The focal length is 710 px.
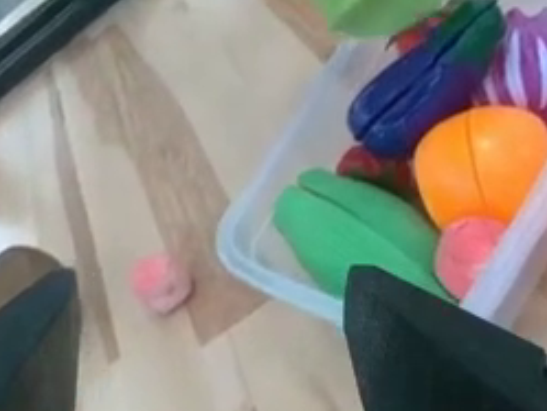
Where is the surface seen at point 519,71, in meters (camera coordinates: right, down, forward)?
(0.091, -0.051, 0.290)

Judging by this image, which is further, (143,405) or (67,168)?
(67,168)

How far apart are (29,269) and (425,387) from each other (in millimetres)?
340

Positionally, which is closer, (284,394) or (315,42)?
(284,394)

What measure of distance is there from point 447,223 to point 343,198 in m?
0.039

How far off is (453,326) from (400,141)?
216mm

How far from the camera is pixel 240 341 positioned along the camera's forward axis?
13.36 inches

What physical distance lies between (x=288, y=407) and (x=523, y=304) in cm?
10.0

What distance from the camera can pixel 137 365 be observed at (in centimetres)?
36.2

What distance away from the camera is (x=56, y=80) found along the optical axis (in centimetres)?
61.2

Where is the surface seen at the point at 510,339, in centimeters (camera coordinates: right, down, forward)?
(2.5, 1.5, 8.5)

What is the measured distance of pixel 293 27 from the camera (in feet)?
1.545

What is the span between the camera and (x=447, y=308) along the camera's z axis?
0.094 meters

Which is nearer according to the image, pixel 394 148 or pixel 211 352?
pixel 394 148

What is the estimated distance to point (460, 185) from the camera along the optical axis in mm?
271

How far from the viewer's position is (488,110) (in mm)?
278

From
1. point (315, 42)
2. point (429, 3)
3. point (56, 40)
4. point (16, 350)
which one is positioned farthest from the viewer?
point (56, 40)

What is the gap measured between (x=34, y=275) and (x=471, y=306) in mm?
245

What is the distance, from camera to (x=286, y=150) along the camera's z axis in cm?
32.1

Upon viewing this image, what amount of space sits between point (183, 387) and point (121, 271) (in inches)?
3.85

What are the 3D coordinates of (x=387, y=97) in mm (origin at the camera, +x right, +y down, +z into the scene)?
(44, -44, 298)

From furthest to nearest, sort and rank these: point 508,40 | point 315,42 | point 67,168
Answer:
1. point 67,168
2. point 315,42
3. point 508,40

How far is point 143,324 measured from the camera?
0.377 meters
